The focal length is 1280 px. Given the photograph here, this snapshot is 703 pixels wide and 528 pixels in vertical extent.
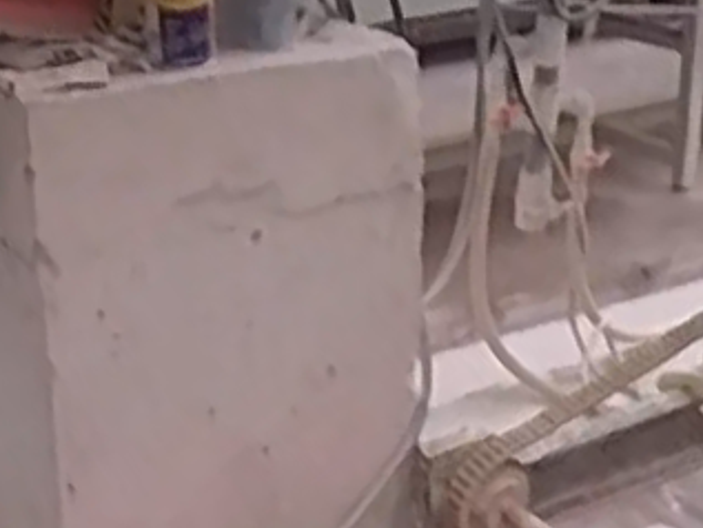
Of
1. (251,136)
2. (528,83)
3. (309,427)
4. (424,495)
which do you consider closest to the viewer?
(251,136)

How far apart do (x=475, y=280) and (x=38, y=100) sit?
160.4 cm

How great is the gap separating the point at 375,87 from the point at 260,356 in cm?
36.8

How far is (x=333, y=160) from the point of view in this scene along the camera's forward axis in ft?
5.260

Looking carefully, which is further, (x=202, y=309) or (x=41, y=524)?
(x=41, y=524)

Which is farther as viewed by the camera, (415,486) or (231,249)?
(415,486)

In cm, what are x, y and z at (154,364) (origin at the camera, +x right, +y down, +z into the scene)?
(-23.9, 12.2, 153.3)

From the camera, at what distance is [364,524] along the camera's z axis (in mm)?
1863

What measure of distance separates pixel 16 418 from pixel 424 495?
592 millimetres

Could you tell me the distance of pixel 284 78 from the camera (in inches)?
60.41

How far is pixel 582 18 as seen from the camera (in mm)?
2446

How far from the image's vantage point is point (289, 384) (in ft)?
5.382

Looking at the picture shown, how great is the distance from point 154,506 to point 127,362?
0.195 m

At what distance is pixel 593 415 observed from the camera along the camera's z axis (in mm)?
2248

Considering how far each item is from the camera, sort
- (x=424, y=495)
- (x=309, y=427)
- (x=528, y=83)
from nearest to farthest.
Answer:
(x=309, y=427) → (x=424, y=495) → (x=528, y=83)

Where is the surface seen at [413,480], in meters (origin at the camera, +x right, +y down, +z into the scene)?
(0.088, 0.311, 1.861)

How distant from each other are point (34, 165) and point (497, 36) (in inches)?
47.17

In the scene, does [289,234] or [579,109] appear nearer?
[289,234]

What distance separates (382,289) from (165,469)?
1.231ft

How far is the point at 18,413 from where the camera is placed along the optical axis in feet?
5.733

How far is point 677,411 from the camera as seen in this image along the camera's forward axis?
7.423ft

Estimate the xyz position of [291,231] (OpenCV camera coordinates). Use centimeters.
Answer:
(-7.6, -4.0, 159.8)

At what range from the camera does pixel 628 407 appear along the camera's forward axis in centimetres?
225.2
